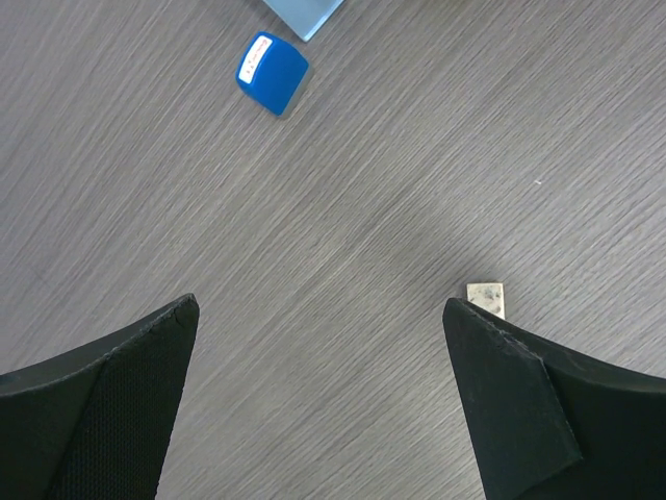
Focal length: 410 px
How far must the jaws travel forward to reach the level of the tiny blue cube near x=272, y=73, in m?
around 0.174 meters
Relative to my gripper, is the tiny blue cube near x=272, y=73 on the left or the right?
left
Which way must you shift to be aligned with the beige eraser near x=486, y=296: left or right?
right
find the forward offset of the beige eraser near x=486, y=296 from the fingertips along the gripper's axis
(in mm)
around 51 millimeters
